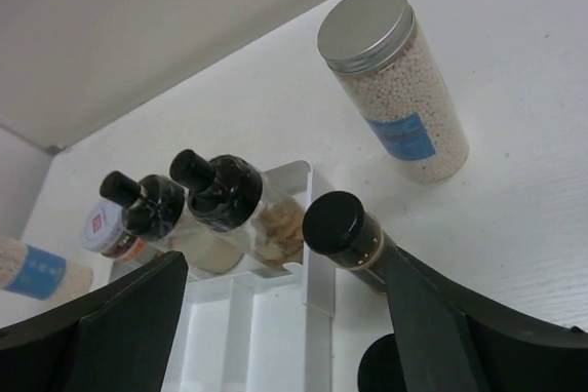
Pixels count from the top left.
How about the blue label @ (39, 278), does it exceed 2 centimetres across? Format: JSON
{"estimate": true}
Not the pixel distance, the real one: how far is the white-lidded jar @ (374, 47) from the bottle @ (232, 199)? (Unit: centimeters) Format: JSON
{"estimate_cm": 14.0}
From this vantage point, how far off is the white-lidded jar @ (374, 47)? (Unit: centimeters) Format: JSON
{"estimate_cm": 22.1}
